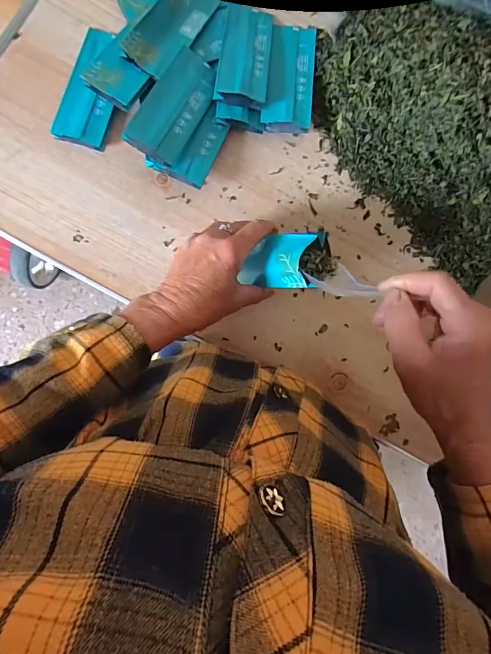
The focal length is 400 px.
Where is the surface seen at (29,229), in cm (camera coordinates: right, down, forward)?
(-23.4, -10.5, 43.3)

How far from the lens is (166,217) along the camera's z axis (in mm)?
442

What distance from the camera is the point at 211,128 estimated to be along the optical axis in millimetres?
432

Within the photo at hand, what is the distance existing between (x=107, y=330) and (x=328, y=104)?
35.5cm

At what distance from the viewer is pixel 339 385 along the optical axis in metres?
0.443

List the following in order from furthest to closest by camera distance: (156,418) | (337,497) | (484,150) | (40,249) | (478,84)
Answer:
(40,249)
(484,150)
(478,84)
(156,418)
(337,497)

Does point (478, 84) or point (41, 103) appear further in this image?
point (41, 103)

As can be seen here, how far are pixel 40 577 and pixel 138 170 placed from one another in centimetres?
40.8

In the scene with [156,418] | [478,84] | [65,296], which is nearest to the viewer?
[156,418]

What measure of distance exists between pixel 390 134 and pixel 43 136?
0.379 meters

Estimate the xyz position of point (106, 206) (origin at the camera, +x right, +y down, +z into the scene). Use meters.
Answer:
(-0.152, -0.132, 0.438)

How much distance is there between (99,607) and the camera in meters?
0.122

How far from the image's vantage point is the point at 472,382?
250 mm

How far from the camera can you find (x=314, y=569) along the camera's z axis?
158 mm

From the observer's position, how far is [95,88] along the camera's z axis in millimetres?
416

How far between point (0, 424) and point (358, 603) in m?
0.240

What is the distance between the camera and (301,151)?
0.458m

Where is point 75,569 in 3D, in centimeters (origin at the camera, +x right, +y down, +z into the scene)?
(-5.7, 8.1, 13.3)

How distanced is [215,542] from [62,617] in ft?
0.188

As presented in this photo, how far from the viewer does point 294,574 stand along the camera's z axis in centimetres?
15.5

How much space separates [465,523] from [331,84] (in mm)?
449

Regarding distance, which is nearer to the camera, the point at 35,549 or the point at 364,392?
the point at 35,549

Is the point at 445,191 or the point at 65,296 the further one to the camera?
the point at 65,296
